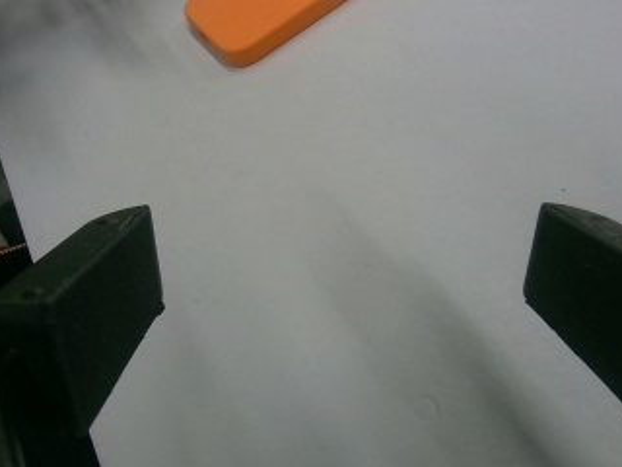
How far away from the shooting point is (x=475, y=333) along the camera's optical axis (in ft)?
0.436

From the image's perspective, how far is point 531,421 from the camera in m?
0.117

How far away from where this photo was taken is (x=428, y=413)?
12.5cm

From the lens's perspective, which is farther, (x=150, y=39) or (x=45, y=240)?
(x=150, y=39)

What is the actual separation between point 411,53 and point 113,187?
16.0 centimetres

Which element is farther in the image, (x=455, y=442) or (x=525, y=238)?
(x=525, y=238)

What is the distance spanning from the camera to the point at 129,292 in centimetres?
8.1

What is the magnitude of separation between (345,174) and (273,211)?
0.034 metres

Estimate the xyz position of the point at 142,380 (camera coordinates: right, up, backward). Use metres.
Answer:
(-0.062, -0.054, -0.156)

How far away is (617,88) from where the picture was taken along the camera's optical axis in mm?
164

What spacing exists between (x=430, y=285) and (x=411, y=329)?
0.67 inches

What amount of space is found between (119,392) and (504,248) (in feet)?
0.484

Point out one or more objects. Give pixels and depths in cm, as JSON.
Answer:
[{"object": "case", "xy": [255, 26], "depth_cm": 22.6}]

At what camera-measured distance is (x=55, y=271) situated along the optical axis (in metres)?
0.068

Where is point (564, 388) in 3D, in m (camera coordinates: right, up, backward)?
(0.072, -0.044, -0.119)

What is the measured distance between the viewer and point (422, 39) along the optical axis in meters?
0.205

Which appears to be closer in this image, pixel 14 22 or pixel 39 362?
pixel 39 362

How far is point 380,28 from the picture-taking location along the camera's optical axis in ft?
0.711
